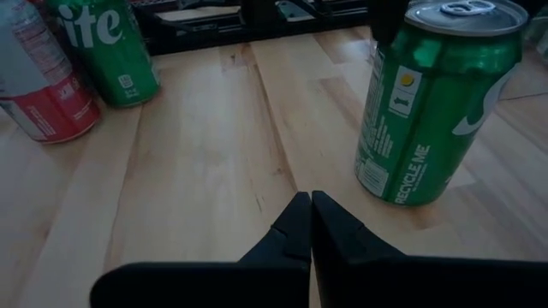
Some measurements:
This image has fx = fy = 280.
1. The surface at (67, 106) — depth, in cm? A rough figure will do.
Around 25 cm.
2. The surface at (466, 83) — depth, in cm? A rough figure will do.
Around 13 cm.
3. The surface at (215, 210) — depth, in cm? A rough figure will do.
Around 21 cm.
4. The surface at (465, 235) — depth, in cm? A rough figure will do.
Around 18 cm.
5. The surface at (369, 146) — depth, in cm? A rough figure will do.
Around 18 cm.
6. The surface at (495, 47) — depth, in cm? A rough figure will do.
Around 12 cm.
